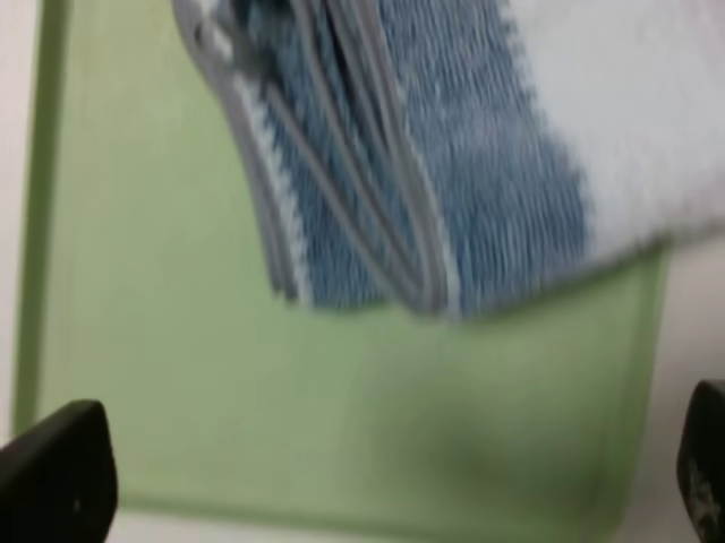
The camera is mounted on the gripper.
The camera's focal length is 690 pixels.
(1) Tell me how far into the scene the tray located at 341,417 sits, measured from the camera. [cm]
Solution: Roughly 30.1 cm from the viewpoint.
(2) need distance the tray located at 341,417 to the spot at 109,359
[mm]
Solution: Roughly 104 mm.
